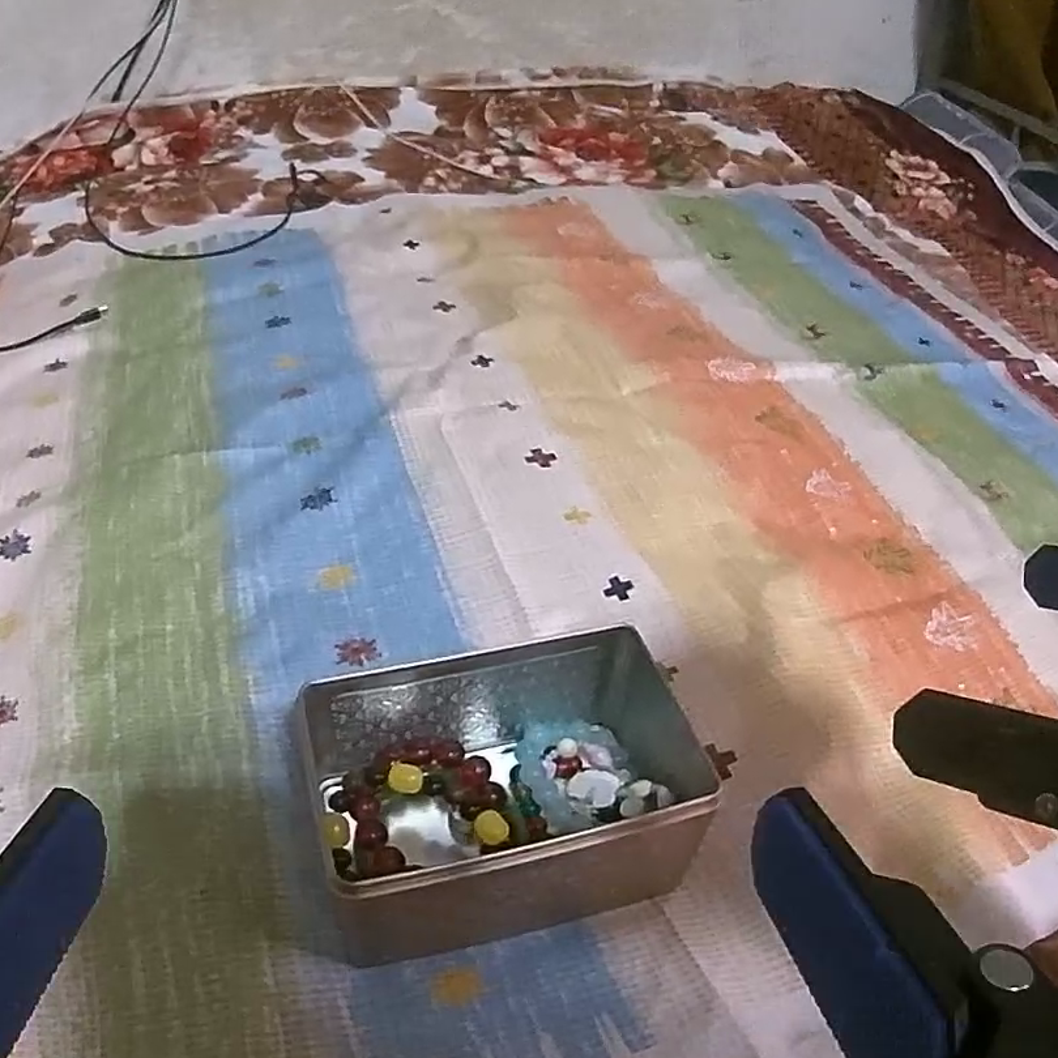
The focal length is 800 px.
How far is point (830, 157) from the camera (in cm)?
95.2
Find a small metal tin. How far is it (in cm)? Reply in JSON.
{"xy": [460, 897], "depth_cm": 25.9}
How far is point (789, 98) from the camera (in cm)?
100.7
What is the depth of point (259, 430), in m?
0.527
